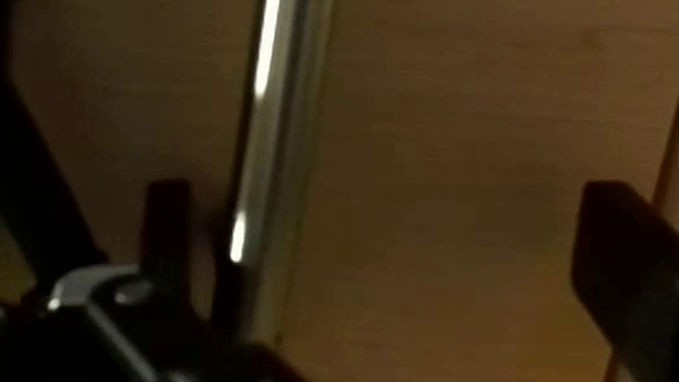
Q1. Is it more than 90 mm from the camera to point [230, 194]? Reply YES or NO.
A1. YES.

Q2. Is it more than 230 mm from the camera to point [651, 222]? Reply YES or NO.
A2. NO.

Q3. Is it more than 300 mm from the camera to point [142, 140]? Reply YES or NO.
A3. NO.

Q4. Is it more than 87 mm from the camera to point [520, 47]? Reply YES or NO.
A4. YES.

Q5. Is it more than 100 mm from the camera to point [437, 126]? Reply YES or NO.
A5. YES.

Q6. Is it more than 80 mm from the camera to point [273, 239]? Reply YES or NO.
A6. YES.

